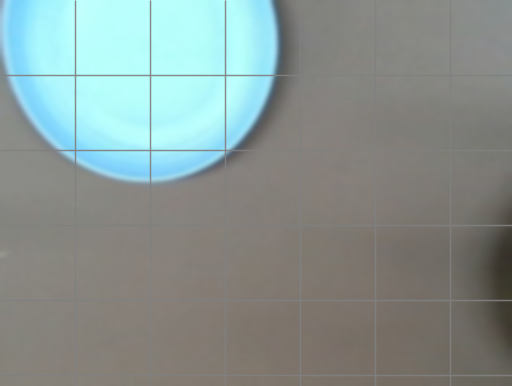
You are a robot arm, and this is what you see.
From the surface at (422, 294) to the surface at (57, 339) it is 0.320 m.
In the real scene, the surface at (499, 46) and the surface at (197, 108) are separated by 0.231 m, point to point.
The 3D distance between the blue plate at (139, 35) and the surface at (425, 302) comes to 0.314 m.
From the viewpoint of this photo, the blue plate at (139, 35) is 0.489 m away.
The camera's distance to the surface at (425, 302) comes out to 0.535 m.
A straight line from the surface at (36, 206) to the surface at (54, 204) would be 0.014 m long.
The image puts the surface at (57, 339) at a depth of 0.558 m.
